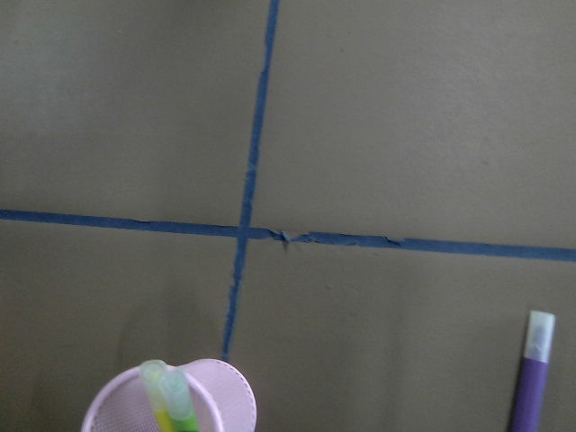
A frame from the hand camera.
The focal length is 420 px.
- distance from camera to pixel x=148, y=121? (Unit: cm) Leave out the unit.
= 41.6
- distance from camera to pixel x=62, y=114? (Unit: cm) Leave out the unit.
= 43.6
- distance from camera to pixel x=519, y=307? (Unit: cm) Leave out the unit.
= 31.9
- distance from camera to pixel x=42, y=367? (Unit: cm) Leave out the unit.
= 36.9
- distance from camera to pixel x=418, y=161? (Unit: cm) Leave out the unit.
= 36.1
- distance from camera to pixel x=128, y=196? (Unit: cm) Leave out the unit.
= 39.9
